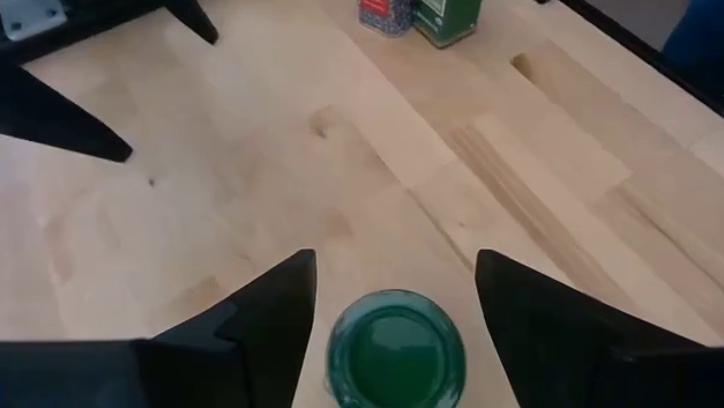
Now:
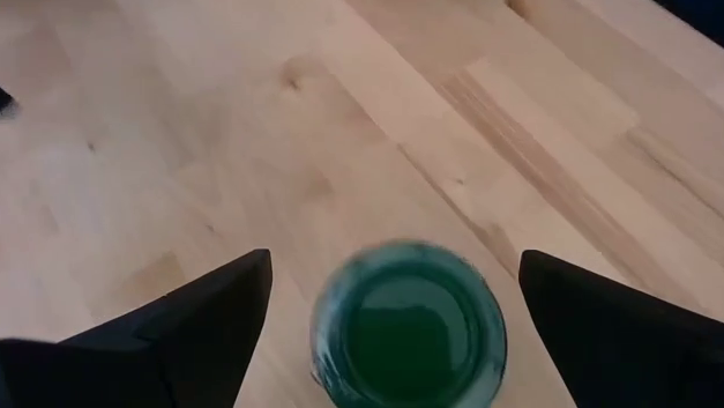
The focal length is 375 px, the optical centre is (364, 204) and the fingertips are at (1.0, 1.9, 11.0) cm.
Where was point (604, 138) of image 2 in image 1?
[596, 190]
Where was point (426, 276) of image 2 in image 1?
[410, 317]
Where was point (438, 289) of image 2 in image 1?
[417, 326]
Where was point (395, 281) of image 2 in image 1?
[387, 319]
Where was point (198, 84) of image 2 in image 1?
[240, 131]
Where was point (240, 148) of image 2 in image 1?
[274, 188]
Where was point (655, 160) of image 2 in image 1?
[642, 213]
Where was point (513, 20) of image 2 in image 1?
[518, 78]
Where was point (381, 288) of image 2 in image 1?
[377, 324]
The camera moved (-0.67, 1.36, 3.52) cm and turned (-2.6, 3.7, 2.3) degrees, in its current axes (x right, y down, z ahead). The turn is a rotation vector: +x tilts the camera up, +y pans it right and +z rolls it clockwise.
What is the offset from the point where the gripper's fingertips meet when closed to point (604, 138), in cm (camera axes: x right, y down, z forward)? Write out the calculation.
In image 1: (596, 190)
Lens distortion: small
Corrected for the turn = (596, 190) rotated by (2.6, -3.7, -2.3) degrees = (563, 165)
Parallax in x = 563 − 604 = -41 px
Pixels from centre = 563 − 364 = 199 px
Depth = (focal length × move right − pixels from centre × move ahead) ÷ parallax = (375 × (-0.67) − 199 × 3.52) ÷ (-41) = (-251.25 − 700.48) ÷ (-41) = -951.73 ÷ (-41) = 23.2 cm
Right of the camera ≈ 15.0 cm
Down from the camera ≈ -4.2 cm
From the fingertips = (right, down, depth) − fingertips = (15.0, -4.2, 23.2) − (1.0, 1.9, 11.0) = (14.0, -6.1, 12.2) cm
Between the fingers? no
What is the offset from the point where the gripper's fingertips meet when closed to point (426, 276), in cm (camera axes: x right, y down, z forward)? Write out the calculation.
In image 1: (410, 317)
Lens distortion: small
Corrected for the turn = (410, 317) rotated by (2.6, -3.7, -2.3) degrees = (389, 297)
Parallax in x = 389 − 426 = -37 px
Pixels from centre = 389 − 364 = 25 px
Depth = (focal length × move right − pixels from centre × move ahead) ÷ parallax = (375 × (-0.67) − 25 × 3.52) ÷ (-37) = (-251.25 − 88) ÷ (-37) = -339.25 ÷ (-37) = 9.2 cm
Right of the camera = (x − centre x) × depth ÷ focal length = (426 − 364) × 9.2 ÷ 375 = 1.5 cm
Down from the camera = (y − centre y) × depth ÷ focal length = (276 − 204) × 9.2 ÷ 375 = 1.8 cm
From the fingertips = (right, down, depth) − fingertips = (1.5, 1.8, 9.2) − (1.0, 1.9, 11.0) = (0.5, -0.1, -1.8) cm
Between the fingers? yes
